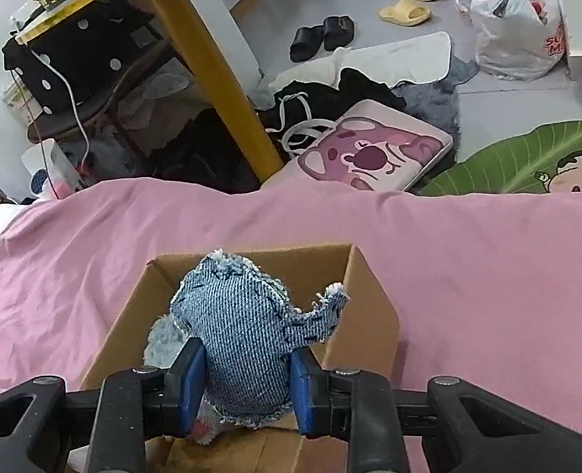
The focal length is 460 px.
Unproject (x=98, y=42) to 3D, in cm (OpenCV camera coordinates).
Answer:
(-51.8, -54.0, 110.6)

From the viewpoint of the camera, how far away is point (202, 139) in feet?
3.988

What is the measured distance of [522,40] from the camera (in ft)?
3.239

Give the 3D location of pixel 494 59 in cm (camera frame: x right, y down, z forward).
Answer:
(55.9, -47.4, 109.2)

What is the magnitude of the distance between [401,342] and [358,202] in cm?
13.2

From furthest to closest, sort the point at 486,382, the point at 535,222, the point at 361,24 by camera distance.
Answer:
the point at 361,24
the point at 535,222
the point at 486,382

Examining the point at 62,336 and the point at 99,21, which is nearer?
the point at 62,336

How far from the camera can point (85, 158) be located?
3.906 ft

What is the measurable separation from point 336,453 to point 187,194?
1.202 ft

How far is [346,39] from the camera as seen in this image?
63.73 inches

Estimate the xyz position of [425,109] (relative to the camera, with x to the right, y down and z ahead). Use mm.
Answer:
(360, -335, 1152)

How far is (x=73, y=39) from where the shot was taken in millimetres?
1043

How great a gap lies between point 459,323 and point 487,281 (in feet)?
0.115

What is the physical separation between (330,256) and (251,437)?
0.131m

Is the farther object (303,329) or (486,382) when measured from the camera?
(486,382)

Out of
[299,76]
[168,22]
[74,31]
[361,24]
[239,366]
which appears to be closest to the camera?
[239,366]

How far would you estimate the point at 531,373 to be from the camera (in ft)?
0.762

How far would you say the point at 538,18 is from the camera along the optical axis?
36.03 inches

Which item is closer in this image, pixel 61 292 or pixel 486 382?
pixel 486 382

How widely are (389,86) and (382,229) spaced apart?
1.062 m

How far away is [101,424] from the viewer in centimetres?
6.9

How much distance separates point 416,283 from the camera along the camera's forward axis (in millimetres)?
306
